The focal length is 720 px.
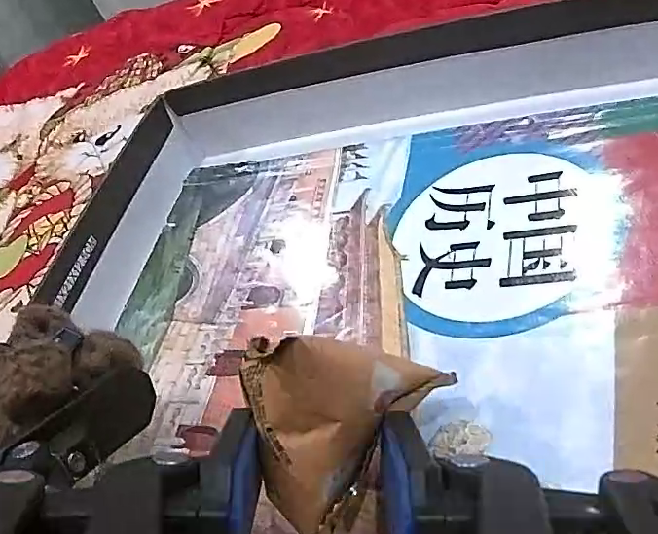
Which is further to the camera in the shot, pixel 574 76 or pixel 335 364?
pixel 574 76

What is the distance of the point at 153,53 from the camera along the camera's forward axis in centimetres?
48.2

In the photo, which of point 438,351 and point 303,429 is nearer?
point 303,429

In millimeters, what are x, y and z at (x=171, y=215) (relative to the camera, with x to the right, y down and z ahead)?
(-68, -22, 308)

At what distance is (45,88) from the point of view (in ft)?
1.75

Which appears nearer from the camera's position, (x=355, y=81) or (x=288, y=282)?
(x=288, y=282)

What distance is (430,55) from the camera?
27.5 centimetres

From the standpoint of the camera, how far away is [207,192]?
309mm

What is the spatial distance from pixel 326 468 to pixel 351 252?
0.13 meters

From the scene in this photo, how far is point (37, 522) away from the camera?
0.08 meters

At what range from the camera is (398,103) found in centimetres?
28.7

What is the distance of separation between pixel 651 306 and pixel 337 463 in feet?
0.35

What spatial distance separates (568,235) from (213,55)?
0.971 ft

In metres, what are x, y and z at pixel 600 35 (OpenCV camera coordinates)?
(0.101, -0.085, 0.247)

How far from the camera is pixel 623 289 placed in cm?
19.3

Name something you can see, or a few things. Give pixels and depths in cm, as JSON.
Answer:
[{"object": "colourful textbook", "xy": [570, 258], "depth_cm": 20.9}, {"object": "plush", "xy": [6, 379], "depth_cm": 17.2}, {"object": "brown triangular snack packet", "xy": [327, 413], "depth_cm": 13.2}]

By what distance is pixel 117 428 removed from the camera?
19.1cm

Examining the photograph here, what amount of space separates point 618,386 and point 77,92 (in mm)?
436
